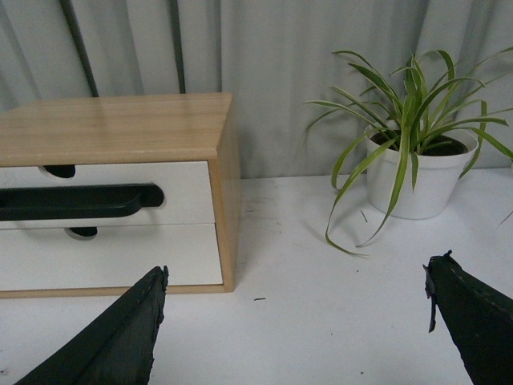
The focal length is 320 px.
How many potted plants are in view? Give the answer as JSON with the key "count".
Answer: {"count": 1}
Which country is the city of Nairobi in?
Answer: Kenya
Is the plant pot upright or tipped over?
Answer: The plant pot is standing upright.
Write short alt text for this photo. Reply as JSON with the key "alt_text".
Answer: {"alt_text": "A small wooden unit with white fronts and a leafy green plant on a white surface, with a grey curtain behind"}
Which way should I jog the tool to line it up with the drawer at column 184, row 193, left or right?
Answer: I'm going with left.
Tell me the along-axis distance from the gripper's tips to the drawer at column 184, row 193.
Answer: About 22.7 cm.
